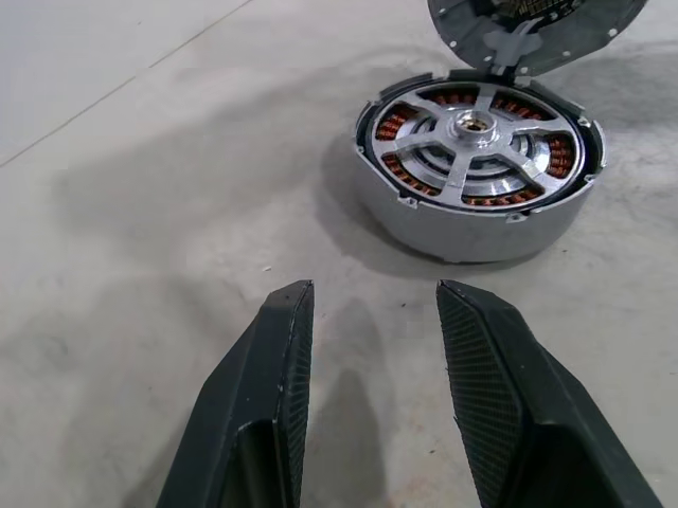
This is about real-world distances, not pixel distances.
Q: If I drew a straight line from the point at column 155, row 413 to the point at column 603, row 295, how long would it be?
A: 14.9 centimetres
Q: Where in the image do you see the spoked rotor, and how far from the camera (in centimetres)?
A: column 476, row 142, 14.9 centimetres
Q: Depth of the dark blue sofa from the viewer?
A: can't see any dark blue sofa
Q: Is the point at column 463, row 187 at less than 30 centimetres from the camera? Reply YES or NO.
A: YES
